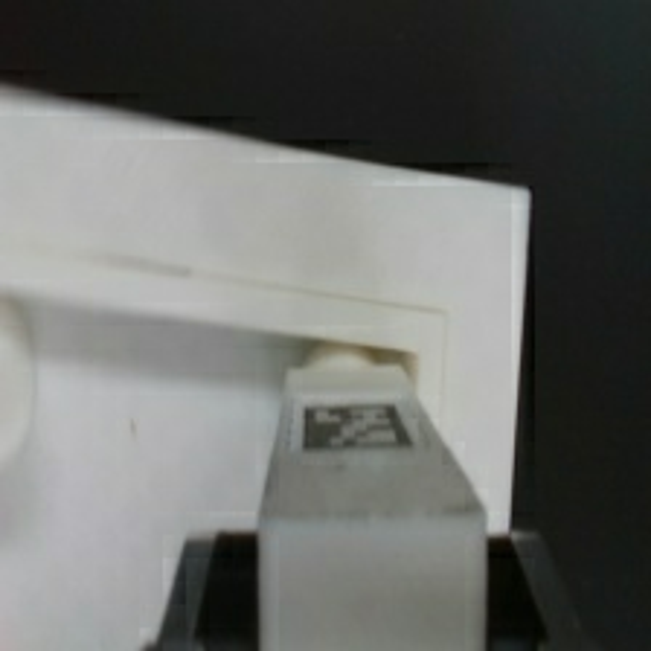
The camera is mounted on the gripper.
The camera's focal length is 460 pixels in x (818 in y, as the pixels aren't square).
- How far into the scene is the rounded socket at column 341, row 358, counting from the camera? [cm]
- 13.0 centimetres
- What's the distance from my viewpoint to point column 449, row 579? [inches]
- 2.5 inches
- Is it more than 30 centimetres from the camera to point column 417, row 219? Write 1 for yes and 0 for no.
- 0
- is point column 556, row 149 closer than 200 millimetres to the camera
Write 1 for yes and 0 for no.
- 1
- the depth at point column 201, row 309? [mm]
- 123 millimetres
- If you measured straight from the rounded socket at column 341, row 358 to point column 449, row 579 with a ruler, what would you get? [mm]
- 70 millimetres
